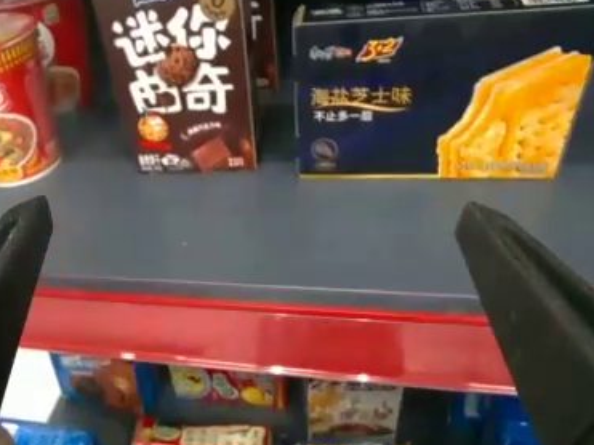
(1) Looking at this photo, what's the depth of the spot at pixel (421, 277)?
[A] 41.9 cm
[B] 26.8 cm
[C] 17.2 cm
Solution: [B]
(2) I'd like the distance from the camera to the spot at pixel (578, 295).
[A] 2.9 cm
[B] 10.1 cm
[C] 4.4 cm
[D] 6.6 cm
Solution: [B]
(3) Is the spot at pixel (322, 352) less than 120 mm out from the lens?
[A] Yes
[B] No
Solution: [B]
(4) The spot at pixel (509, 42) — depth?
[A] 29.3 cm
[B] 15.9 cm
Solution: [A]
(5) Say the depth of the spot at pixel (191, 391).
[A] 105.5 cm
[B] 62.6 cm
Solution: [B]
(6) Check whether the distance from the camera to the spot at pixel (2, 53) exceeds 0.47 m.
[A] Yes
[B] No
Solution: [B]
